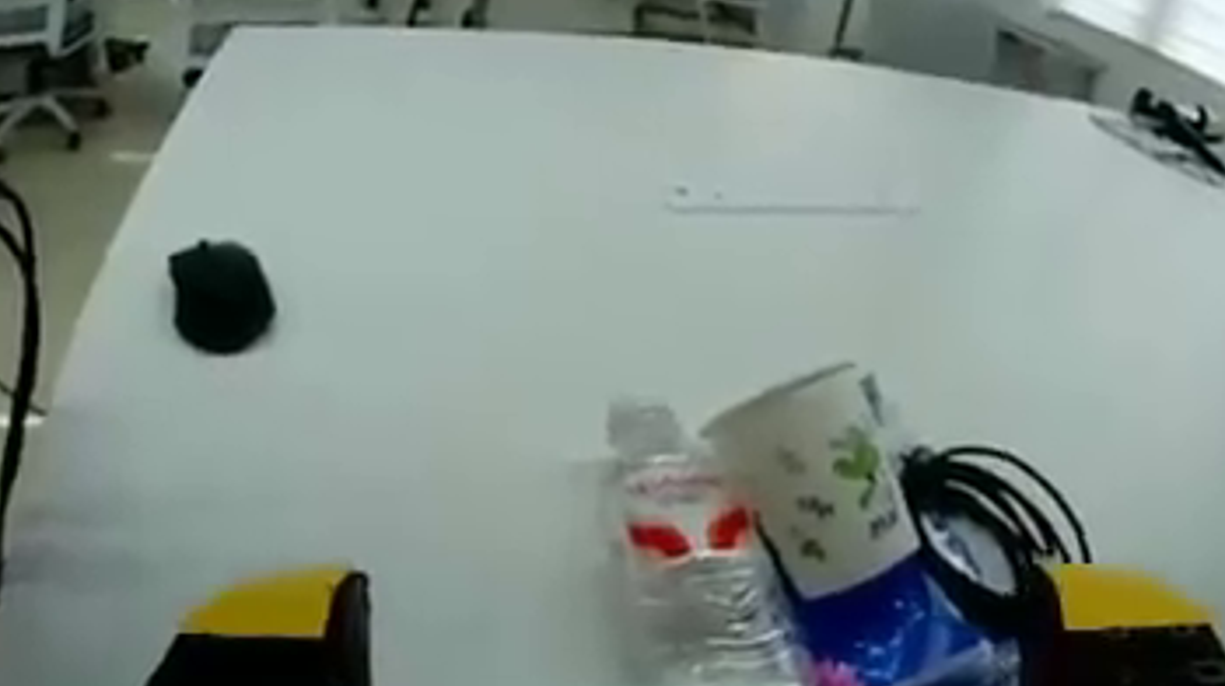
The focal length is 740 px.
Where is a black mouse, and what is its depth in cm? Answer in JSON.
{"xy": [222, 309], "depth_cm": 35.6}
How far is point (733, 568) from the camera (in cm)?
25.4
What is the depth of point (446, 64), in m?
0.886
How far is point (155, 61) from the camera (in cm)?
285.4
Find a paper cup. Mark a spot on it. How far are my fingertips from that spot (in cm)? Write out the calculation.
Where the fingertips would meet: pixel (676, 537), depth: about 12.4 cm
Paper cup: pixel (803, 456), depth: about 26.7 cm
Ahead = object depth - fingertip depth = 26.7 - 12.4 = 14.3 cm
Right of the fingertips: about 4.4 cm
Down from the fingertips: about 2.6 cm
Straight-line distance = sqrt(ahead^2 + right^2 + down^2) = sqrt(14.3^2 + 4.4^2 + 2.6^2) = 15.2 cm
